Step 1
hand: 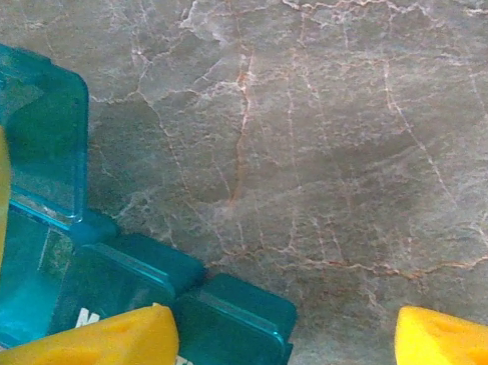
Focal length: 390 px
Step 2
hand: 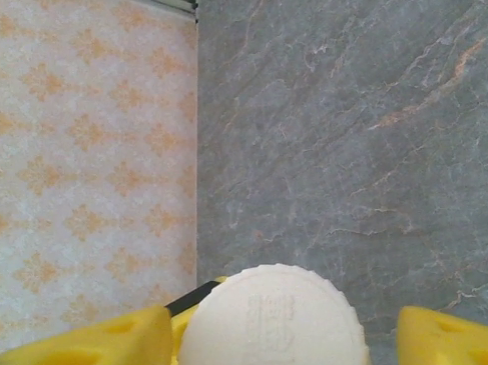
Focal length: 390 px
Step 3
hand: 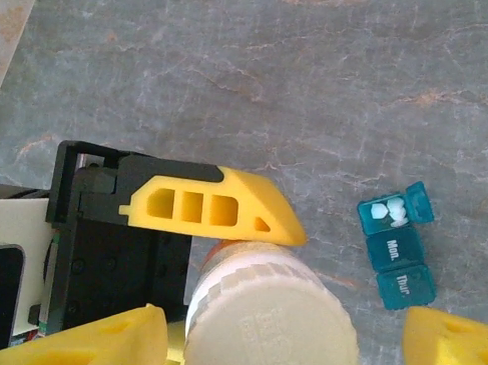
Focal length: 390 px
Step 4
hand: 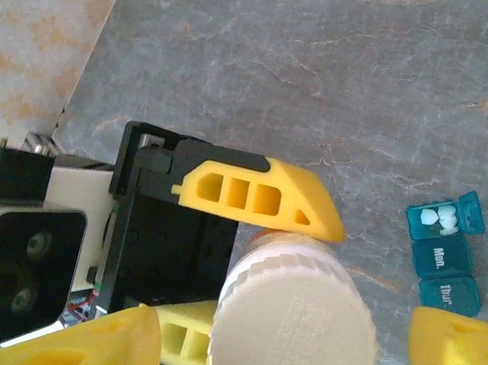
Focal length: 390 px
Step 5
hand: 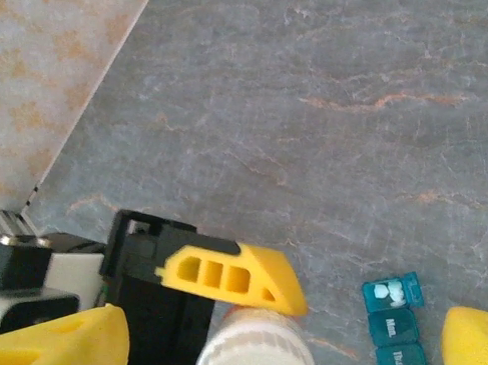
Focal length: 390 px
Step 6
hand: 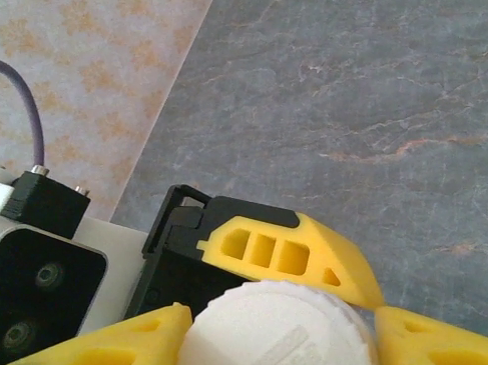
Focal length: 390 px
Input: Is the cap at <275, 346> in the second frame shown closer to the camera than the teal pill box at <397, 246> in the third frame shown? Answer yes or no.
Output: Yes
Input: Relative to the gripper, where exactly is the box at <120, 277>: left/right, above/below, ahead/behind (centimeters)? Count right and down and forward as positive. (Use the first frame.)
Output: (-4.1, -0.8, +0.8)
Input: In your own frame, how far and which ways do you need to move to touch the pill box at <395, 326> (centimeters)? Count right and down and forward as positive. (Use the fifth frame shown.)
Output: (+9.8, +19.5, +18.3)
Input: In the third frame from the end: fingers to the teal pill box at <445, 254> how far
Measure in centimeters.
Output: 23.2
